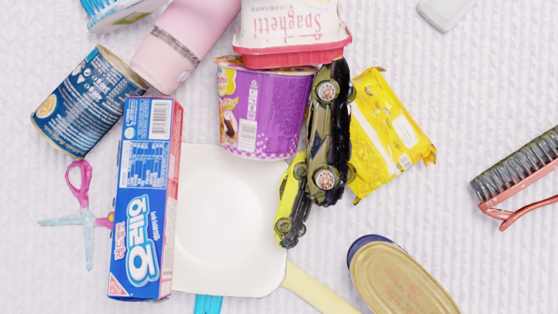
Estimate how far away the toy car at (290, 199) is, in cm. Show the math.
Edges: (302, 150), (286, 248)
Physical span ≈ 10.6 cm
Span in pixels = √((302 − 286)² + (248 − 150)²) = 99 px
Focal length ≈ 580 px
Distance = focal length × physical span / span in pixels = 580 × 10.6 / 99 = 62.1 cm
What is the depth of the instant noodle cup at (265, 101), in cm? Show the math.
Edges: (239, 55), (239, 155)
Physical span ≈ 10.8 cm
Span in pixels = 155 − 55 = 100 px
Distance = focal length × physical span / span in pixels = 580 × 10.8 / 100 = 62.6 cm
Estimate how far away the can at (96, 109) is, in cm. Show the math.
Edges: (125, 63), (49, 143)
Physical span ≈ 12.3 cm
Span in pixels = √((125 − 49)² + (143 − 63)²) = 110 px
Distance = focal length × physical span / span in pixels = 580 × 12.3 / 110 = 64.9 cm
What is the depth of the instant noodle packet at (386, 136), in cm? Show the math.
Edges: (368, 67), (367, 195)
Physical span ≈ 14.3 cm
Span in pixels = √((368 − 367)² + (195 − 67)²) = 128 px
Distance = focal length × physical span / span in pixels = 580 × 14.3 / 128 = 64.8 cm
